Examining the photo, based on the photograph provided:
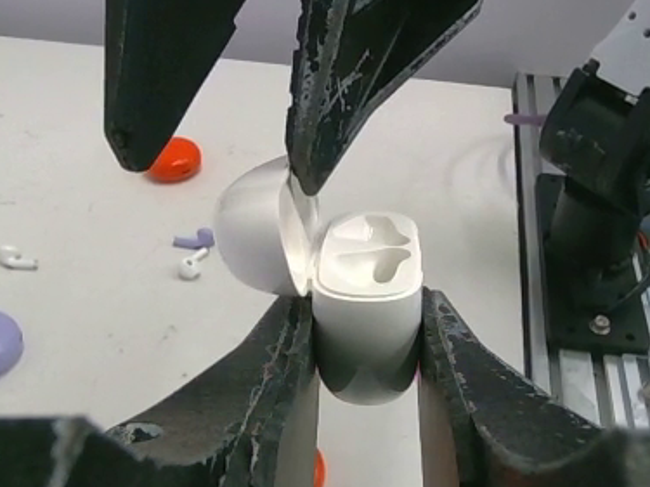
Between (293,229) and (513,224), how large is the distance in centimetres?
45.6

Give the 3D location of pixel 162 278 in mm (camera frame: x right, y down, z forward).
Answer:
(-117, 25, 502)

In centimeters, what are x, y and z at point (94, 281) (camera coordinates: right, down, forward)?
(-16.4, 2.7, 49.8)

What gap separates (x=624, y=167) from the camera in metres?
0.417

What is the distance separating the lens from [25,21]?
0.837 meters

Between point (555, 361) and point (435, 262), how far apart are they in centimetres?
11.7

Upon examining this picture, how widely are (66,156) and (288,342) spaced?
1.846 ft

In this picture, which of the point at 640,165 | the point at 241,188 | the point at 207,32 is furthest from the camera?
the point at 640,165

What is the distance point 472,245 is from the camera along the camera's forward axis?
0.530 metres

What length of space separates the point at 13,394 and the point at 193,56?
33.4cm

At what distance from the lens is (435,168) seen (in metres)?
0.608

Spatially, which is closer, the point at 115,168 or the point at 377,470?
the point at 377,470

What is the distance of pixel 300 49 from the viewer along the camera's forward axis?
12.8 centimetres

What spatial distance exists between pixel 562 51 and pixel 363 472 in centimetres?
54.7

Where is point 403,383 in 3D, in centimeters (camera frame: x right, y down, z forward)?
(1.5, 2.7, 12.9)

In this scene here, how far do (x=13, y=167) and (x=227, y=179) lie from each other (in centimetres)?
18.9

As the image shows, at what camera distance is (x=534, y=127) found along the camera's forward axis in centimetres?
67.0

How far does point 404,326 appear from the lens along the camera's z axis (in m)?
0.121

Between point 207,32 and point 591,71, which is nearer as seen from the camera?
point 207,32

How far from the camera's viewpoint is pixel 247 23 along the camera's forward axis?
76.9cm

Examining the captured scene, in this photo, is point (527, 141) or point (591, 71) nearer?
point (591, 71)

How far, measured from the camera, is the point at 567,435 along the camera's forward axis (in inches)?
2.82

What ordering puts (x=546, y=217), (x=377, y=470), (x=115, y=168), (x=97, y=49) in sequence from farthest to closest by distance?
(x=97, y=49) > (x=115, y=168) > (x=546, y=217) > (x=377, y=470)
